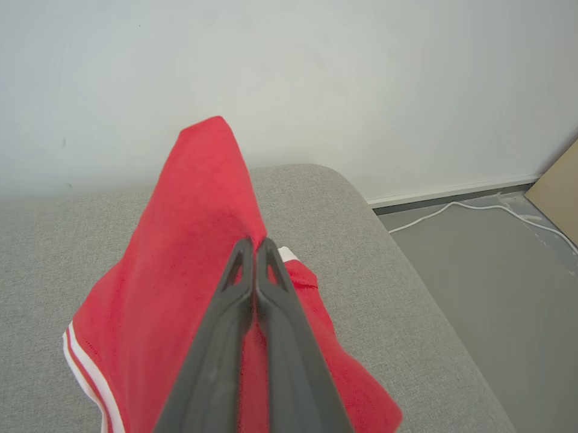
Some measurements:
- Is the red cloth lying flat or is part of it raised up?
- Part of the red cloth is raised up into a peak near the gripper.
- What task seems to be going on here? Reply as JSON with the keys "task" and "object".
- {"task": "picking up or handling a piece of fabric with a gripper", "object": "red cloth with white stripes"}
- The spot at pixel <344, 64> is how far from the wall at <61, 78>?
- 433 mm
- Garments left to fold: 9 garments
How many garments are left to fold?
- There are 9 garments left to fold.
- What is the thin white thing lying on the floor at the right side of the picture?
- It looks like a thin white cable or cord.
